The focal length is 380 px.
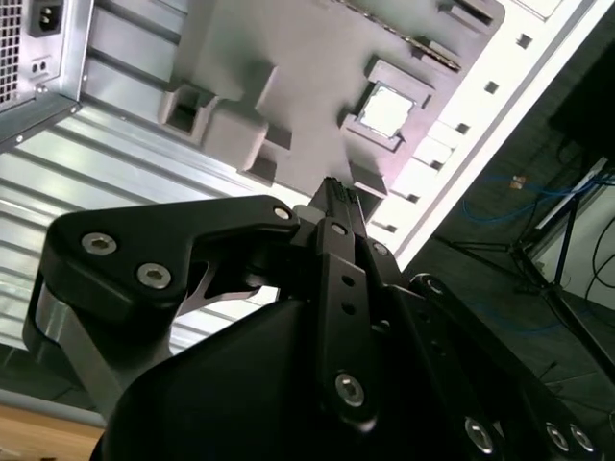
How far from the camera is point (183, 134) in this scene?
0.978 feet

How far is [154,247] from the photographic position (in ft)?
0.27

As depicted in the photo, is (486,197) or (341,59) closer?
(341,59)

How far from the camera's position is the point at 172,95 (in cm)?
28.2

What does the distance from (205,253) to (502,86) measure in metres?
0.32

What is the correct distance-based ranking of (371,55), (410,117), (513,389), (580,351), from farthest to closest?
(580,351) > (410,117) > (371,55) > (513,389)

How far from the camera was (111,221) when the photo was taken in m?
0.08

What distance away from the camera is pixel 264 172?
0.33 m

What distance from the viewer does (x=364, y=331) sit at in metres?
0.08

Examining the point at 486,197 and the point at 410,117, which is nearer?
the point at 410,117

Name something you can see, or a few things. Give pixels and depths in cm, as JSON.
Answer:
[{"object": "tray", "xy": [287, 58], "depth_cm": 30.4}, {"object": "cpu", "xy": [387, 110], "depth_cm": 31.3}]

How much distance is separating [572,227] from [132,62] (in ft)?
4.21

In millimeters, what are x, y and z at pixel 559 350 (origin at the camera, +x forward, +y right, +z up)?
(1808, 1217, -586)

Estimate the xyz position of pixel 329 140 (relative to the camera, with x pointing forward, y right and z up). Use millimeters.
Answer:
(341, 20, 79)

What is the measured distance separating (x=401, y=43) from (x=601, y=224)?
4.334ft

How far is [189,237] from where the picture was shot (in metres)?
0.09

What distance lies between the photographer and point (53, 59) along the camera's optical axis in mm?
287

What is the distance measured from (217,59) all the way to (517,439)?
312 mm
